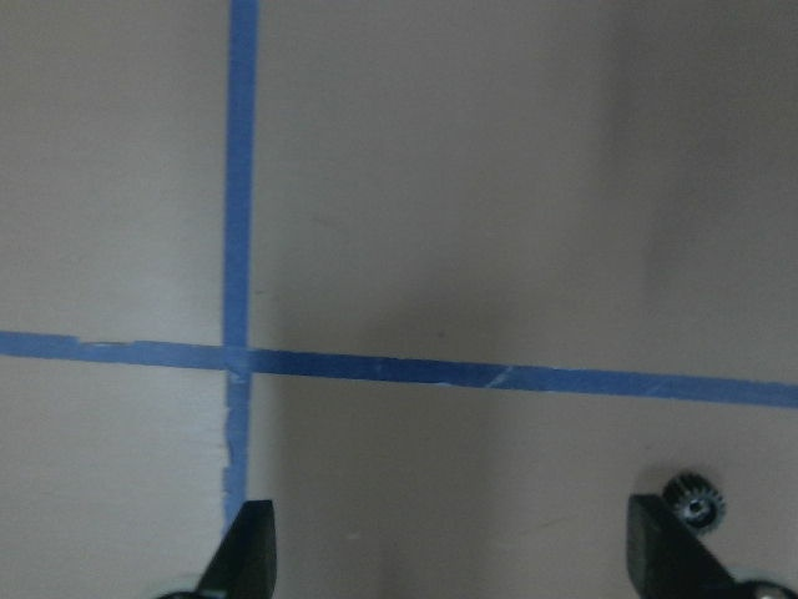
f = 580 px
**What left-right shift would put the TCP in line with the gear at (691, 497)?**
Right 96 mm

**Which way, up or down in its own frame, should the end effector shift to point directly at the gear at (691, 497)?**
Down

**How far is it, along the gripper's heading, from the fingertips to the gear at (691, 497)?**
54 mm

